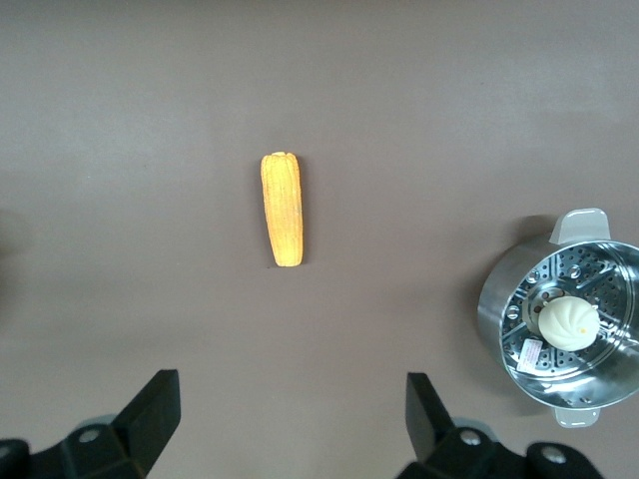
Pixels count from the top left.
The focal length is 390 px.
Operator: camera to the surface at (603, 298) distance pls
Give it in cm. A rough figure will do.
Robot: 58 centimeters
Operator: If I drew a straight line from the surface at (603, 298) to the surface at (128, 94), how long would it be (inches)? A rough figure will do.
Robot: 29 inches
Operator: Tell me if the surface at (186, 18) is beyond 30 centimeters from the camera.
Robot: yes
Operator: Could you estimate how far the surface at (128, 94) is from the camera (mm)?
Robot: 520 millimeters
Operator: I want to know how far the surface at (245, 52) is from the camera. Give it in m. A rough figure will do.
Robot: 0.51 meters
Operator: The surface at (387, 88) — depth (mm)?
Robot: 522 millimeters
